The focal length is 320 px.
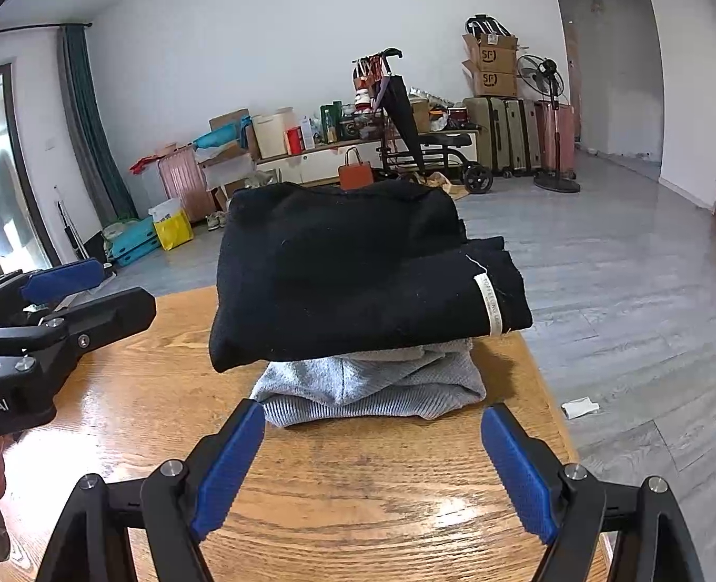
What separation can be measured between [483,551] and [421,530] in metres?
0.052

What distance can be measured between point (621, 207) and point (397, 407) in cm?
227.0

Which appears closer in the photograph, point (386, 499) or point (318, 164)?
point (386, 499)

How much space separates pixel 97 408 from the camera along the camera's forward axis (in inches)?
13.75

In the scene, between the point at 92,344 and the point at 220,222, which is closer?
the point at 92,344

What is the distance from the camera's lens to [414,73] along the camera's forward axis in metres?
2.127

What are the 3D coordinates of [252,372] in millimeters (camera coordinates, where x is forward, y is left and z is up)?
(378, 131, -99)

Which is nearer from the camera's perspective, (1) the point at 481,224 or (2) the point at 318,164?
(1) the point at 481,224

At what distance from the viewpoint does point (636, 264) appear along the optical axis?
1069 mm

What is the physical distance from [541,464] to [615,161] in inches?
161.73

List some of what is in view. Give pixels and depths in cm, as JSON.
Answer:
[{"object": "folded grey garment", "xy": [373, 384], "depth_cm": 30.4}, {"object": "white label", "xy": [493, 304], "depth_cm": 24.3}]

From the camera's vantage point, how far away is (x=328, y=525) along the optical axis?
0.208 metres

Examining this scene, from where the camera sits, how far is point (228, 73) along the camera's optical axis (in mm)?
2033

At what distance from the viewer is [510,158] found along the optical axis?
7.031ft

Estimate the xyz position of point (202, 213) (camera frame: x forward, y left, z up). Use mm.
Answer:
(2347, 1244, 637)

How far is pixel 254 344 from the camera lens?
255 mm

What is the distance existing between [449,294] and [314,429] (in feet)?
0.593

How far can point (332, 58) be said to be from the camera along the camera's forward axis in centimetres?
203.5
